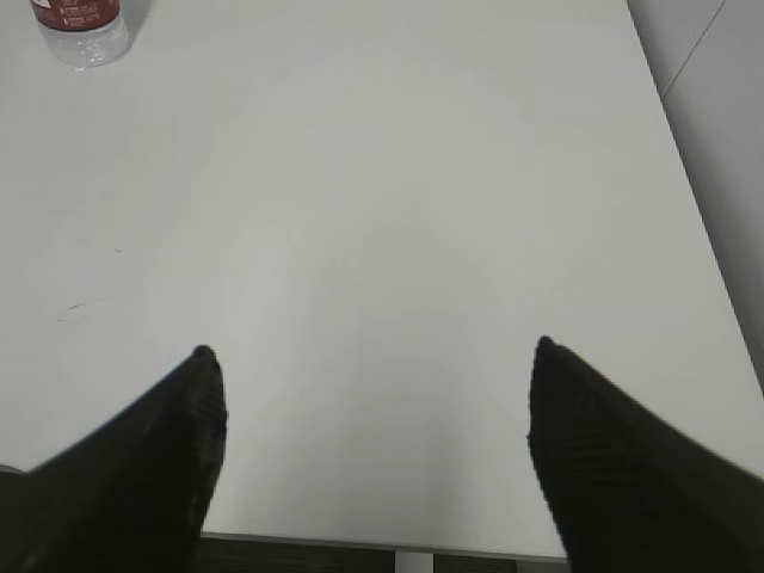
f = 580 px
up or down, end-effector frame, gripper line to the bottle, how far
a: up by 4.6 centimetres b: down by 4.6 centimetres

a

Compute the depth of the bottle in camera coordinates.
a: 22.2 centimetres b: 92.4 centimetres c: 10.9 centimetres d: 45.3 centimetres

d

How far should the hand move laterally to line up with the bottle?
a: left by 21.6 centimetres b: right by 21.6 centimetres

a

